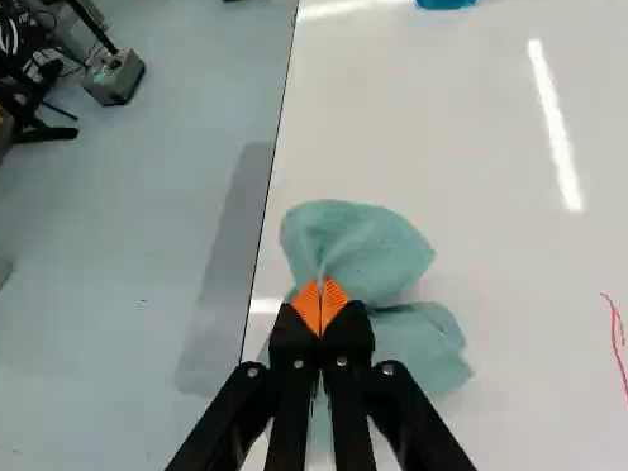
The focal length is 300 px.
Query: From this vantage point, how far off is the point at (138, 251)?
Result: Estimated at 56.0 in.
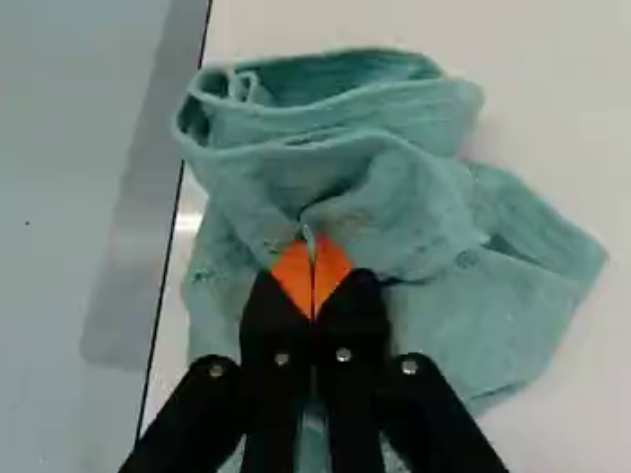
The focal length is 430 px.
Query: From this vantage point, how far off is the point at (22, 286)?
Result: Estimated at 44.3 in.
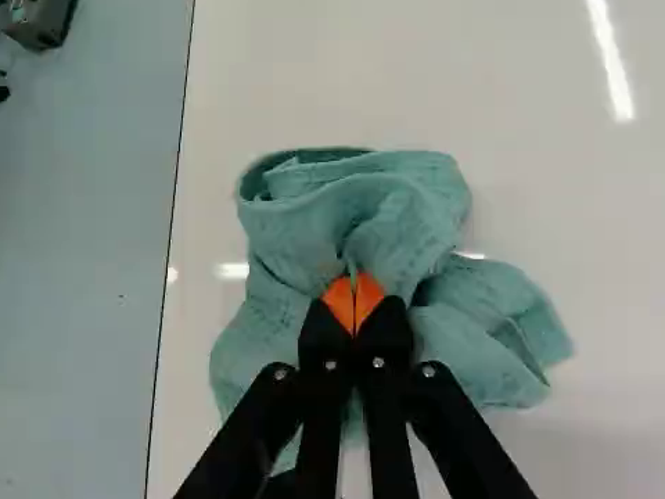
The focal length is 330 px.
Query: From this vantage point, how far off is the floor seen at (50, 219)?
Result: Estimated at 55.5 in.
